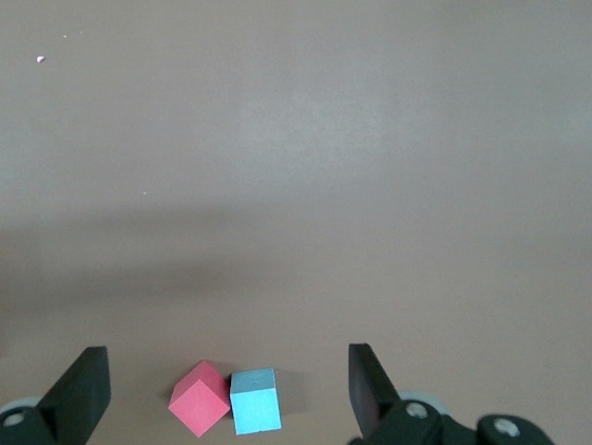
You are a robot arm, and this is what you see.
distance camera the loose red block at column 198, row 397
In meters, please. 0.541m from the camera.
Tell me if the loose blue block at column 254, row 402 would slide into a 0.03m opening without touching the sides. no
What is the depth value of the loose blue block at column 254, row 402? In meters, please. Approximately 0.546m.
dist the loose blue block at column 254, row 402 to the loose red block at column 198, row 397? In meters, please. About 0.075m, straight-line.
